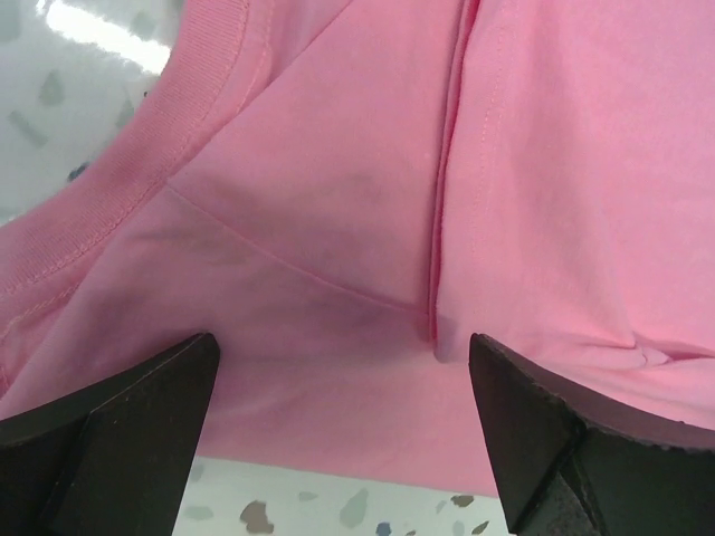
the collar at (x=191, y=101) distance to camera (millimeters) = 129
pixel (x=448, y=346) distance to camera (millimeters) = 177
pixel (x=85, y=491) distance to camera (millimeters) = 78
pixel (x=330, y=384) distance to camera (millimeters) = 166
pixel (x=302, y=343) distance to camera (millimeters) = 157
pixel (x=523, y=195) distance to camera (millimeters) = 171
